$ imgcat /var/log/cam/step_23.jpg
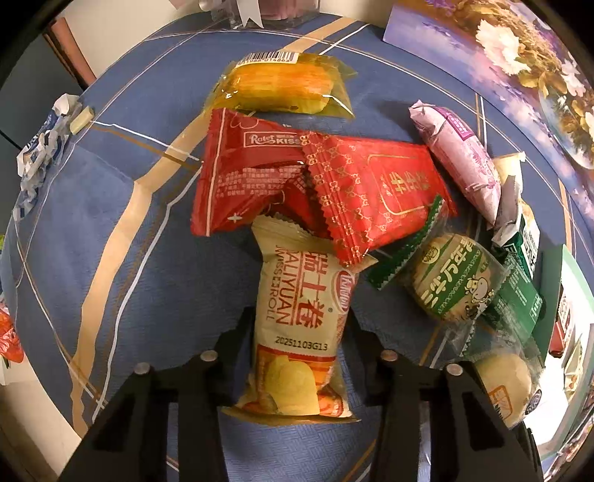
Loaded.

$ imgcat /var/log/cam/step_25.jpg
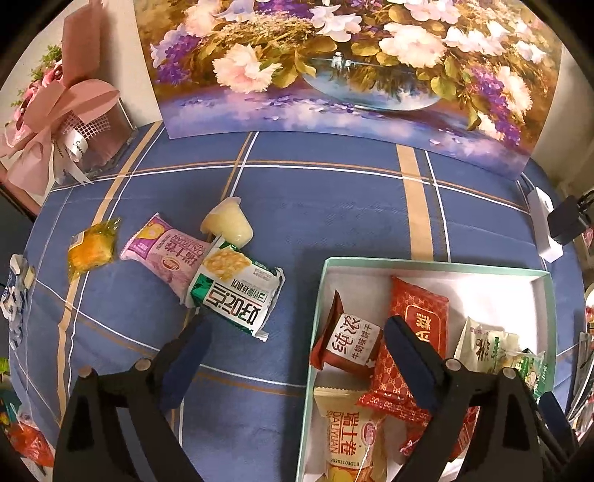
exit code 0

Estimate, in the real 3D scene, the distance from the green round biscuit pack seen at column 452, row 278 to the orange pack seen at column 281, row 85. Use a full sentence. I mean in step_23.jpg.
From the green round biscuit pack seen at column 452, row 278 to the orange pack seen at column 281, row 85 it is 159 millimeters.
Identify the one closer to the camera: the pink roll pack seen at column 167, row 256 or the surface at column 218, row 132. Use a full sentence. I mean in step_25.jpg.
From the camera's viewpoint, the closer of the pink roll pack seen at column 167, row 256 and the surface at column 218, row 132 is the pink roll pack seen at column 167, row 256.
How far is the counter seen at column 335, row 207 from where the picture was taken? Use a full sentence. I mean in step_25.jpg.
The distance between the lens and the counter seen at column 335, row 207 is 226 millimeters.
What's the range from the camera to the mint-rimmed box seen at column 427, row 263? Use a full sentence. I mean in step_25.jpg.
The distance from the camera to the mint-rimmed box seen at column 427, row 263 is 166 millimeters.
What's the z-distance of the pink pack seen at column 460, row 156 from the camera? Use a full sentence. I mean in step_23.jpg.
The range from the camera to the pink pack seen at column 460, row 156 is 111 millimeters.
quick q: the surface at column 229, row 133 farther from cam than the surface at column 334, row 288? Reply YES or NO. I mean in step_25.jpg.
YES.
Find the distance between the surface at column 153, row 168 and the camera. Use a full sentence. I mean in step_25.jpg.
Relative to the camera, the surface at column 153, row 168 sits at a depth of 280 millimeters.
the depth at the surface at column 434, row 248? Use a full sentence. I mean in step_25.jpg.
Seen from the camera, the surface at column 434, row 248 lies at a depth of 200 millimeters.
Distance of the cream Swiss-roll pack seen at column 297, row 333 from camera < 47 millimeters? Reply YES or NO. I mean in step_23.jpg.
NO.
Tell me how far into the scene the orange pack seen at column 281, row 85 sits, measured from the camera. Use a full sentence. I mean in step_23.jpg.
The range from the camera to the orange pack seen at column 281, row 85 is 125 millimeters.
